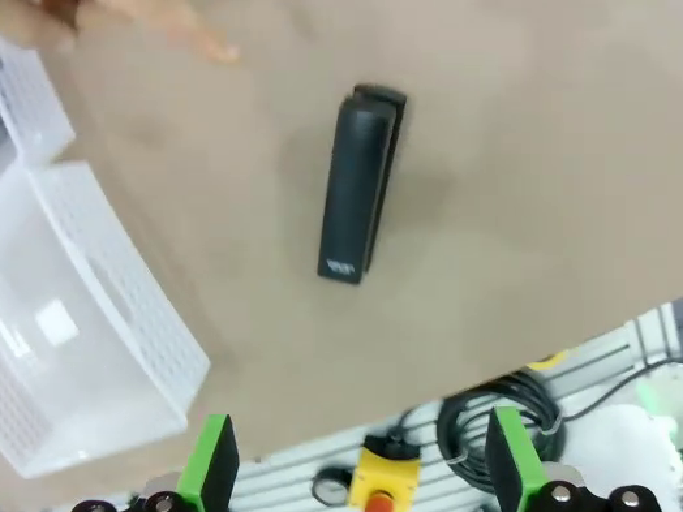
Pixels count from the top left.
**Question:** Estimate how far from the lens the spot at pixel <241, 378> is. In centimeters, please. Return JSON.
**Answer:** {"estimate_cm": 37.5}

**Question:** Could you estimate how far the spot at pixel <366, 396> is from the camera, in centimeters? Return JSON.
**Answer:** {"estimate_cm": 36.2}

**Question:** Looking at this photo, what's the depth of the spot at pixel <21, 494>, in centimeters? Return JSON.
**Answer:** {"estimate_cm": 54.4}

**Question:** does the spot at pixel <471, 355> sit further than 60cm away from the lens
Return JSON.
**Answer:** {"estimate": false}

